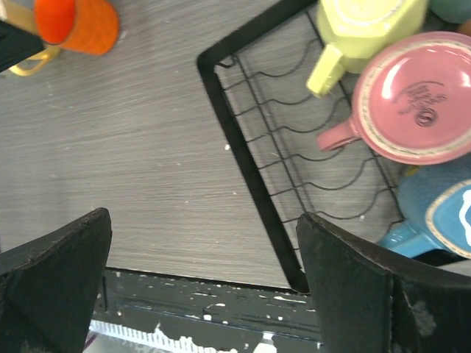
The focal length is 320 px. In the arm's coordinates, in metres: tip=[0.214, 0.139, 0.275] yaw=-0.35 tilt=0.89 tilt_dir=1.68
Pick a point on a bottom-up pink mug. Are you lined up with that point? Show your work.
Bottom-up pink mug: pixel (430, 97)
Going straight down, the gripper lands at: (307, 176)
Gap right in the picture ≈ 0.099 m
Gap up in the picture ≈ 0.066 m
Picture right, in the arm's axes = (cos(yaw), sin(yaw)) = (cos(-0.35), sin(-0.35)) = (0.939, -0.343)
Picture up, in the arm's axes = (-sin(yaw), cos(yaw)) = (0.343, 0.939)
Move = gap right * picture right + gap up * picture up = 0.099 * (0.939, -0.343) + 0.066 * (0.343, 0.939) = (0.116, 0.028) m
Goal = tip + move = (0.214, 0.139) + (0.116, 0.028) = (0.330, 0.167) m
Distance to move = sqrt(0.116^2 + 0.028^2) = 0.119 m
Lined up (within 0.02 m)? 0.119 >= 0.02, so no
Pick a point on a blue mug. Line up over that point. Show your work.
Blue mug: pixel (459, 195)
Going straight down, the gripper lands at: (307, 176)
Gap right in the picture ≈ 0.121 m
Gap up in the picture ≈ 0.002 m
Picture right, in the arm's axes = (cos(yaw), sin(yaw)) = (cos(-0.35), sin(-0.35)) = (0.939, -0.343)
Picture up, in the arm's axes = (-sin(yaw), cos(yaw)) = (0.343, 0.939)
Move = gap right * picture right + gap up * picture up = 0.121 * (0.939, -0.343) + 0.002 * (0.343, 0.939) = (0.114, -0.040) m
Goal = tip + move = (0.214, 0.139) + (0.114, -0.040) = (0.328, 0.099) m
Distance to move = sqrt(0.114^2 + (-0.040)^2) = 0.121 m
Lined up already (within 0.02 m)? 0.121 >= 0.02, so no
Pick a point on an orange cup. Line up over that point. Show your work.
Orange cup: pixel (77, 23)
Going straight down, the gripper lands at: (307, 176)
Gap right in the picture ≈ -0.285 m
Gap up in the picture ≈ 0.195 m
Picture right, in the arm's axes = (cos(yaw), sin(yaw)) = (cos(-0.35), sin(-0.35)) = (0.939, -0.343)
Picture up, in the arm's axes = (-sin(yaw), cos(yaw)) = (0.343, 0.939)
Move = gap right * picture right + gap up * picture up = -0.285 * (0.939, -0.343) + 0.195 * (0.343, 0.939) = (-0.201, 0.281) m
Goal = tip + move = (0.214, 0.139) + (-0.201, 0.281) = (0.013, 0.420) m
Distance to move = sqrt((-0.201)^2 + 0.281^2) = 0.345 m
Lined up already (within 0.02 m)? 0.345 >= 0.02, so no
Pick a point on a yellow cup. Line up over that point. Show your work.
Yellow cup: pixel (361, 25)
Going straight down, the gripper lands at: (307, 176)
Gap right in the picture ≈ 0.057 m
Gap up in the picture ≈ 0.119 m
Picture right, in the arm's axes = (cos(yaw), sin(yaw)) = (cos(-0.35), sin(-0.35)) = (0.939, -0.343)
Picture up, in the arm's axes = (-sin(yaw), cos(yaw)) = (0.343, 0.939)
Move = gap right * picture right + gap up * picture up = 0.057 * (0.939, -0.343) + 0.119 * (0.343, 0.939) = (0.094, 0.092) m
Goal = tip + move = (0.214, 0.139) + (0.094, 0.092) = (0.308, 0.231) m
Distance to move = sqrt(0.094^2 + 0.092^2) = 0.132 m
Lined up already (within 0.02 m)? 0.132 >= 0.02, so no
